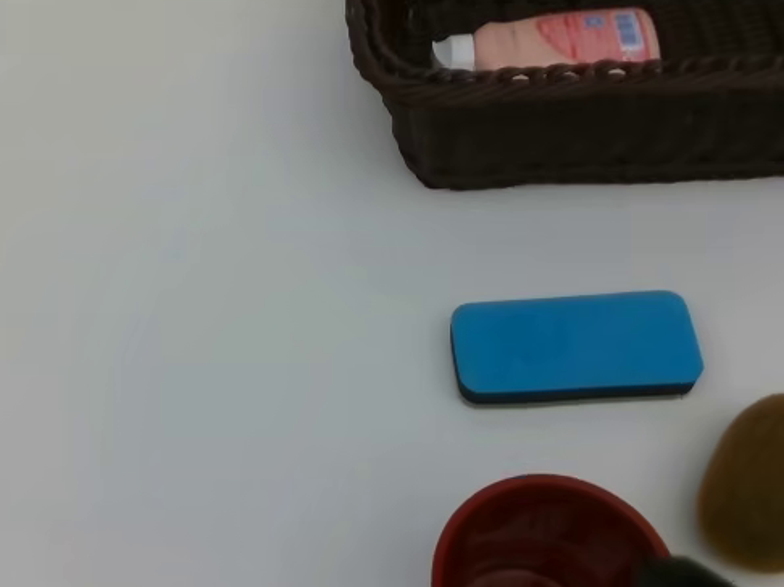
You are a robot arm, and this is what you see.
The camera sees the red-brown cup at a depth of 41.6 centimetres.
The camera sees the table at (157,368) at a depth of 48.5 centimetres.
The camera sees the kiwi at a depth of 39.8 centimetres.
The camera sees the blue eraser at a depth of 45.8 centimetres.
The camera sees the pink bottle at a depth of 51.8 centimetres.
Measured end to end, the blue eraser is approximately 11.2 centimetres.
